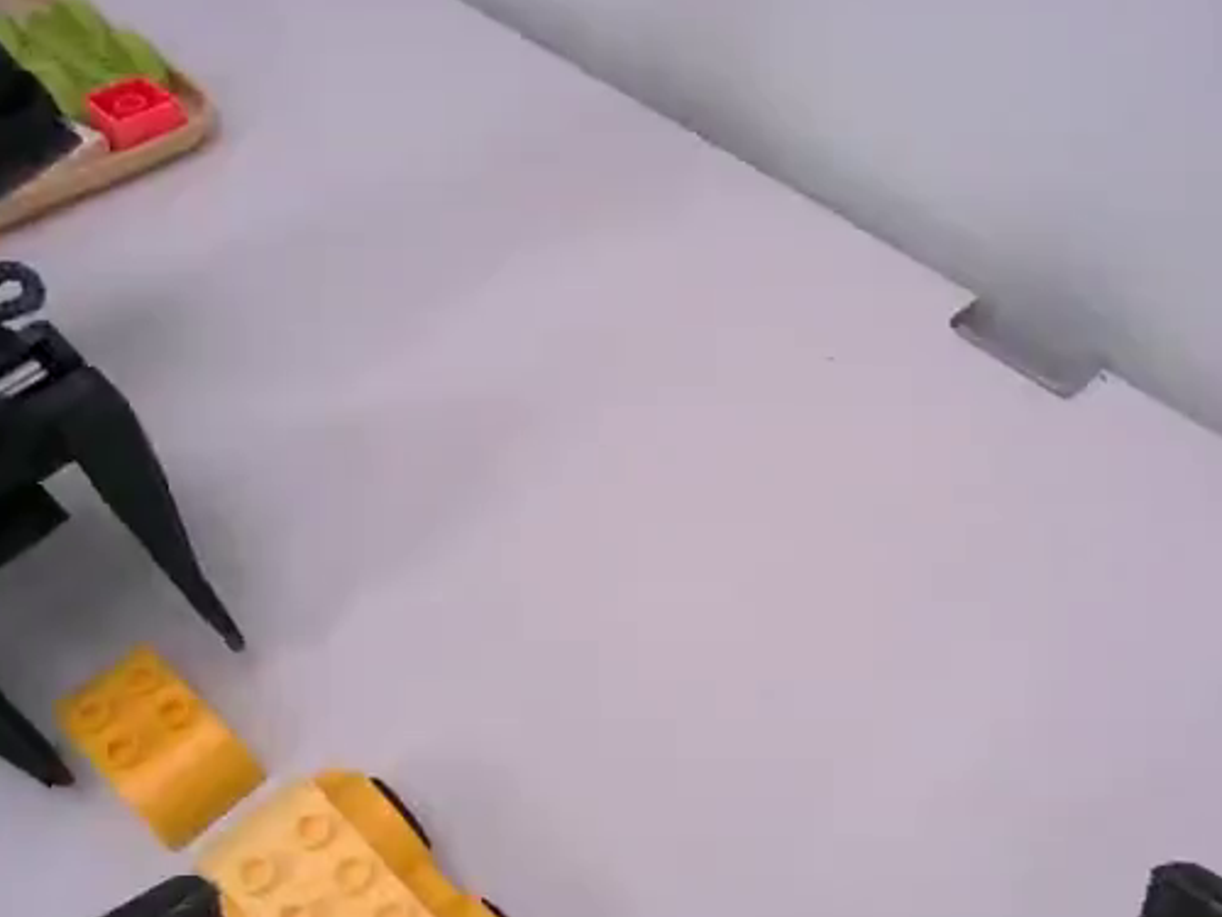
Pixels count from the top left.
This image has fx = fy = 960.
<question>real length of the block at pixel [169, 756]? Measure in cm.</question>
<answer>Approximately 5.4cm</answer>
